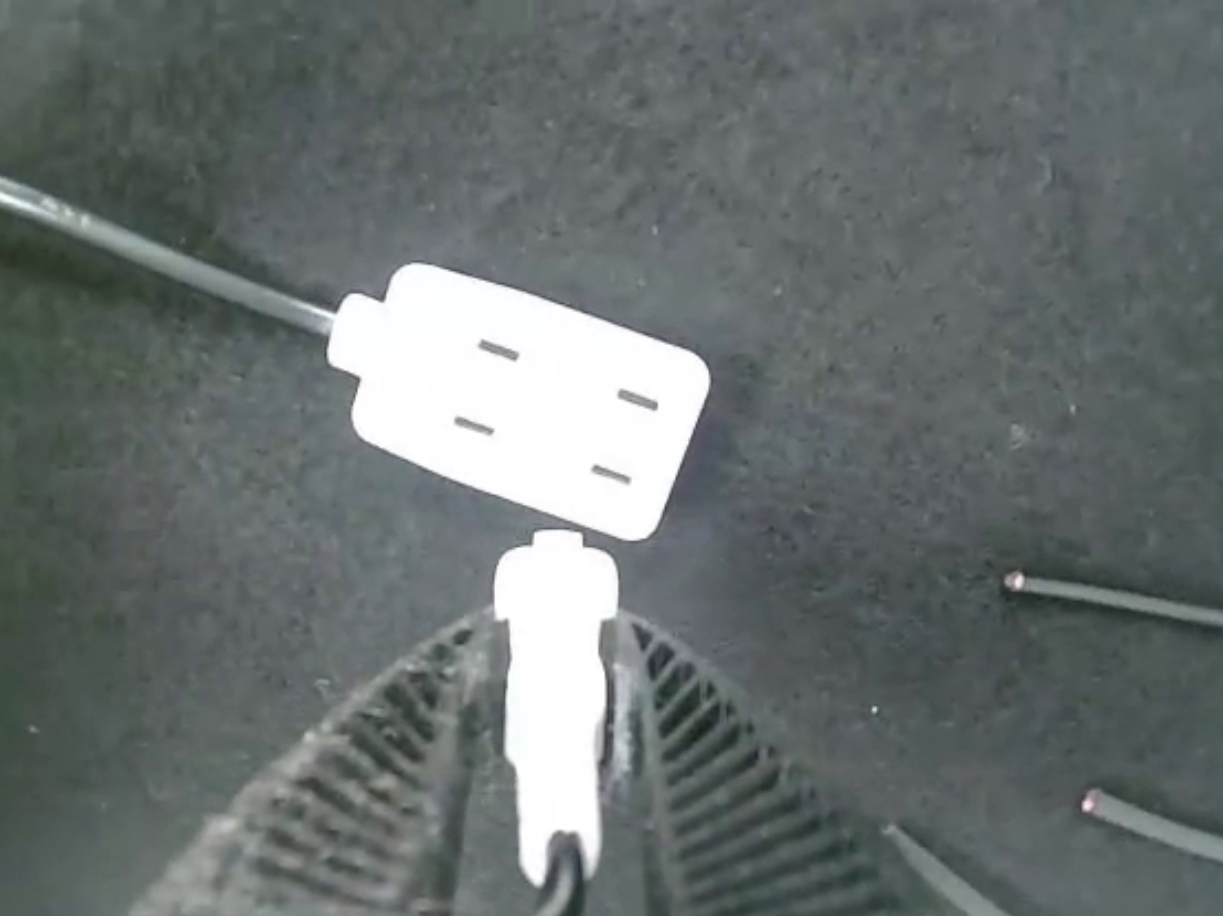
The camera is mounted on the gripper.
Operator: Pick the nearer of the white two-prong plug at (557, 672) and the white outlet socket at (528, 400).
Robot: The white two-prong plug
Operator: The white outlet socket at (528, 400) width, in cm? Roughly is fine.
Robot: Roughly 3 cm
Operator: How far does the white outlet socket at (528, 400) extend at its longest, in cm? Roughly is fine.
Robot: Roughly 6 cm
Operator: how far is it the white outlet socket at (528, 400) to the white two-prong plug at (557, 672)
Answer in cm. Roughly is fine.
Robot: Roughly 5 cm
